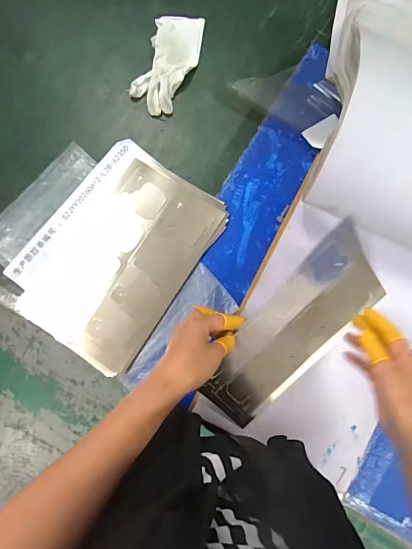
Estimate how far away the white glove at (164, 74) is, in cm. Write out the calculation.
Endpoints: (189, 17), (151, 116)
Real size ≈ 17.6 cm
Size in the image = √((189 - 151)² + (116 - 17)²) = 106 px
Focal length ≈ 370 px
Depth = focal length × real size / size in the image = 370 × 17.6 / 106 = 61.4 cm
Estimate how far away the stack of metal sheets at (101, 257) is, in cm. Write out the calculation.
Endpoints: (170, 171), (55, 339)
Real size ≈ 32.8 cm
Size in the image = √((170 - 55)² + (339 - 171)²) = 204 px
Depth = focal length × real size / size in the image = 370 × 32.8 / 204 = 59.5 cm
